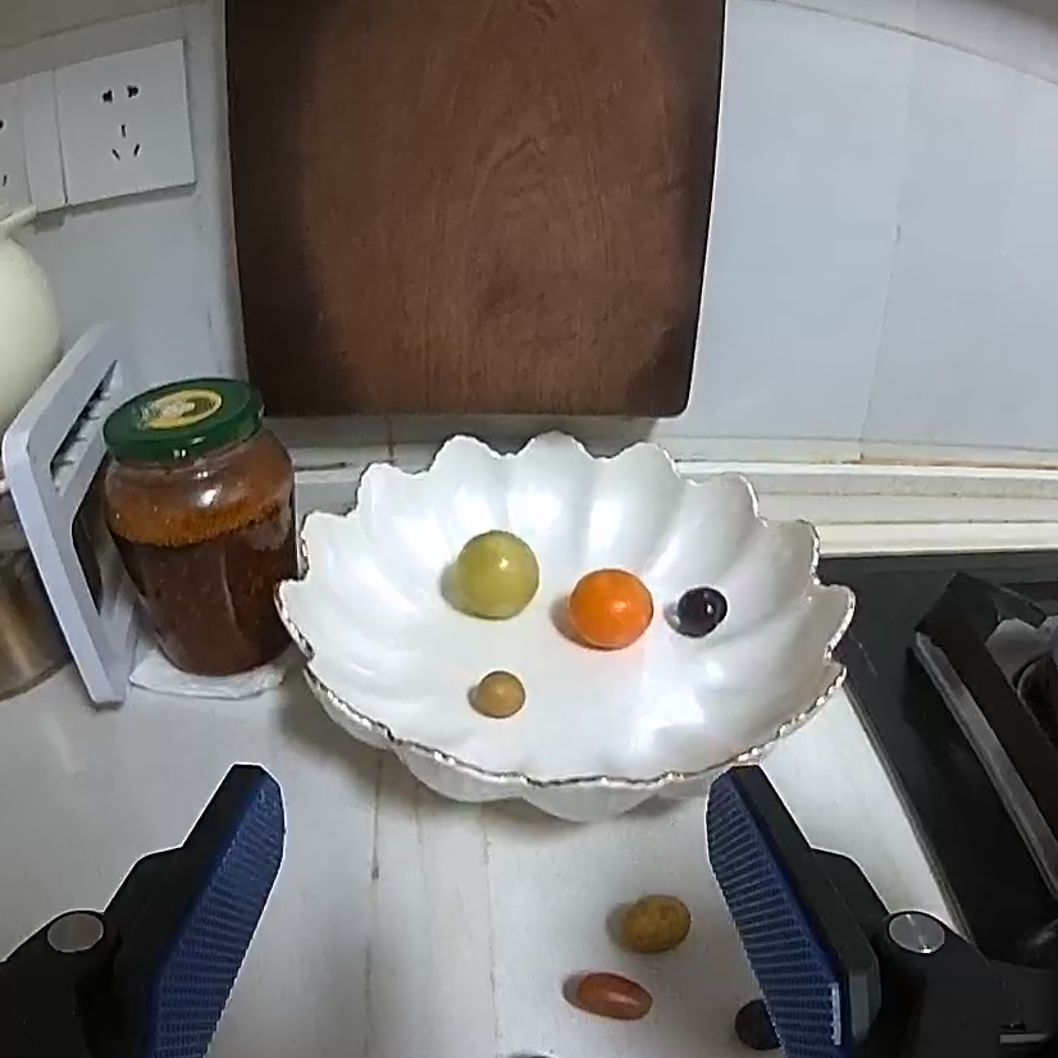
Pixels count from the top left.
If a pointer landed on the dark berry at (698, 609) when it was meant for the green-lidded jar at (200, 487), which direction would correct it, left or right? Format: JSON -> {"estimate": "left"}
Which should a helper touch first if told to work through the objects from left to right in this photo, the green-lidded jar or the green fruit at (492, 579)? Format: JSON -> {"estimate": "the green-lidded jar"}
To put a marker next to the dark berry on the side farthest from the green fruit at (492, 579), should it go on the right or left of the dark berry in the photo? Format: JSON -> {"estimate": "right"}
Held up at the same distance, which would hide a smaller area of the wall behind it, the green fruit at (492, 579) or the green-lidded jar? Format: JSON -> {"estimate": "the green fruit"}
